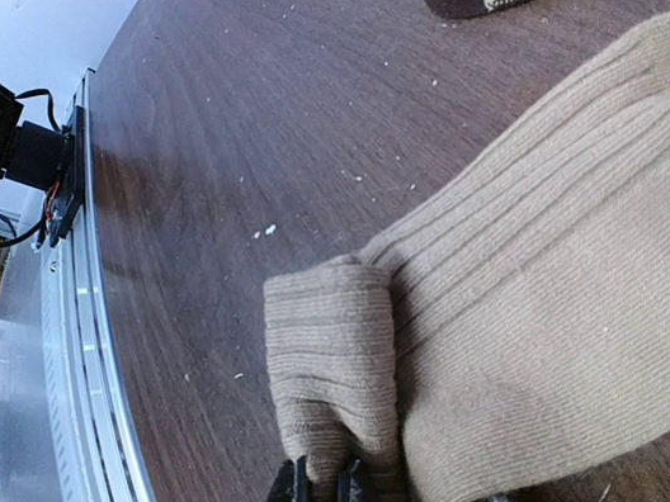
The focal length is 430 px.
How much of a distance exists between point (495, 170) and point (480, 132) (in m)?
0.015

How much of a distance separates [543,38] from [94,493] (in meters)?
0.296

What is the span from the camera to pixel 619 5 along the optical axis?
82 millimetres

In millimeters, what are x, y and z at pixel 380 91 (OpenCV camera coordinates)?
(14, -50, 129)

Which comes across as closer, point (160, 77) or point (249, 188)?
point (249, 188)

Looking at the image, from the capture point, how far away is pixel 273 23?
0.607 feet

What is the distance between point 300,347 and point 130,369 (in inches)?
5.41

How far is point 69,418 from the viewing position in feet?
0.782

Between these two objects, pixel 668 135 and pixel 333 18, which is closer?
pixel 668 135

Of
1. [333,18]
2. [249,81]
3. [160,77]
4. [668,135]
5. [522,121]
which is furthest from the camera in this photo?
[160,77]

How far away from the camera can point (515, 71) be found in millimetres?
99

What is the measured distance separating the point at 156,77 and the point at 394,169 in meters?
0.237

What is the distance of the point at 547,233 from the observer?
0.273 feet

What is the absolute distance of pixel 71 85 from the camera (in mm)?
521

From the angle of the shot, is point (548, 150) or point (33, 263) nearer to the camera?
point (548, 150)

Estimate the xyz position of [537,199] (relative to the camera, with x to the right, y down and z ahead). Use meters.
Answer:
(0.044, -0.011, 0.086)

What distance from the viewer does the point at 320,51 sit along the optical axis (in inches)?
6.08

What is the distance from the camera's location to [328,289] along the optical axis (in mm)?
101

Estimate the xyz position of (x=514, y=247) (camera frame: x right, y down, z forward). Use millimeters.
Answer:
(39, -1, 88)

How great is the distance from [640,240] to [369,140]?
0.082 metres

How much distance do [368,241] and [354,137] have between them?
36 millimetres

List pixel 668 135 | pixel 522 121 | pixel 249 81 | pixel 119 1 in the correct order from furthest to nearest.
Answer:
pixel 119 1, pixel 249 81, pixel 522 121, pixel 668 135

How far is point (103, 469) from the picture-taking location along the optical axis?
195 millimetres
